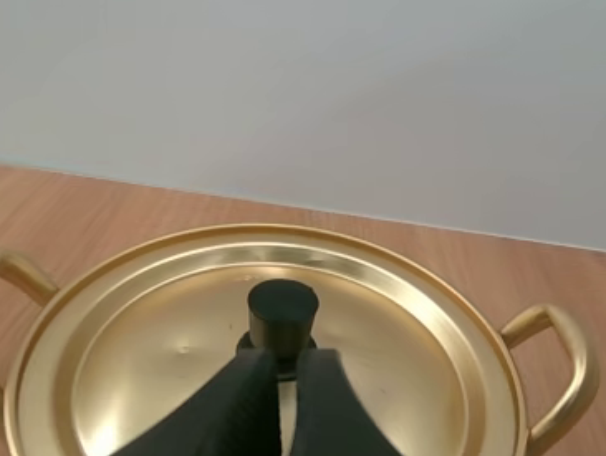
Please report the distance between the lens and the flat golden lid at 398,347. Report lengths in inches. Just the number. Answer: 9.6
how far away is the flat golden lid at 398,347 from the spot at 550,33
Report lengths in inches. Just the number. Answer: 9.1
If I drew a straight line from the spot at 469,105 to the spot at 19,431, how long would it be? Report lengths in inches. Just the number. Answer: 12.2
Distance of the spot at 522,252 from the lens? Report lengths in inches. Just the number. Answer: 17.0
